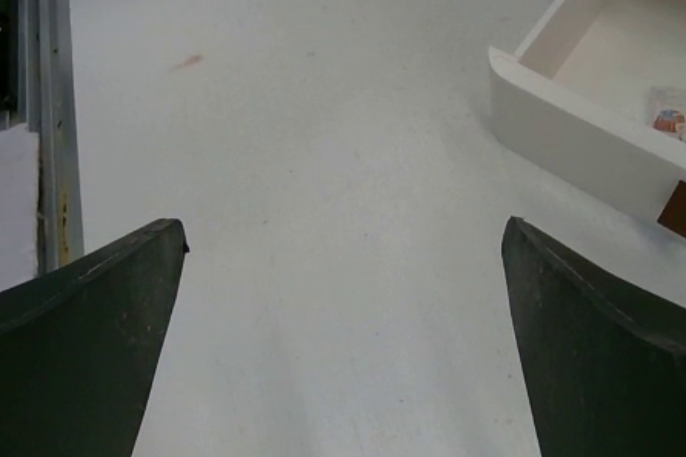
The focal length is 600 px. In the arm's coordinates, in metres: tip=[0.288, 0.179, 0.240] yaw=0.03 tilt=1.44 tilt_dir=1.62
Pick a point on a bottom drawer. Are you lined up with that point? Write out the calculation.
Bottom drawer: at (632, 28)
Where the gripper would land if lowered vertically: (426, 402)
Error right in the picture ≈ 0.158 m
Error up in the picture ≈ 0.242 m
Picture right, in the arm's axes = (cos(yaw), sin(yaw)) = (cos(0.03), sin(0.03)) = (1.000, 0.030)
Picture up, in the arm's axes = (-sin(yaw), cos(yaw)) = (-0.030, 1.000)
Move = error right * picture right + error up * picture up = 0.158 * (1.000, 0.030) + 0.242 * (-0.030, 1.000) = (0.151, 0.247) m
New position = tip + move = (0.288, 0.179) + (0.151, 0.247) = (0.439, 0.426) m
Length of the move = sqrt(0.151^2 + 0.247^2) = 0.289 m
Lined up (within 0.02 m)? 0.289 >= 0.02, so no
